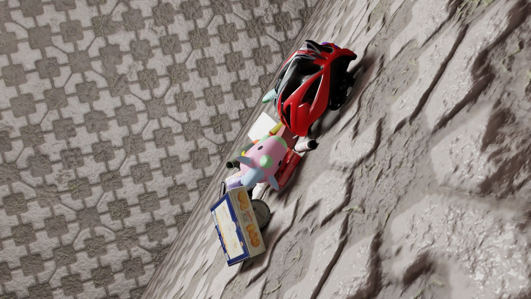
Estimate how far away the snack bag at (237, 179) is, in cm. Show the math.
Endpoints: (226, 185), (254, 185)
Actual size ≈ 9.3 cm
Apparent size = 254 - 226 = 28 px
Focal length ≈ 380 px
Distance from the camera = focal length × actual size / apparent size = 380 × 9.3 / 28 = 126.2 cm
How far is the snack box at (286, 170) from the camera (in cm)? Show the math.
Endpoints: (297, 153), (278, 185)
Actual size ≈ 9.7 cm
Apparent size = √((297 - 278)² + (185 - 153)²) = 37 px
Distance from the camera = focal length × actual size / apparent size = 380 × 9.7 / 37 = 99.6 cm
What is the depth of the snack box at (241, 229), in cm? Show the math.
Endpoints: (222, 181), (247, 259)
Actual size ≈ 17.8 cm
Apparent size = √((247 - 222)² + (259 - 181)²) = 82 px
Distance from the camera = focal length × actual size / apparent size = 380 × 17.8 / 82 = 82.5 cm
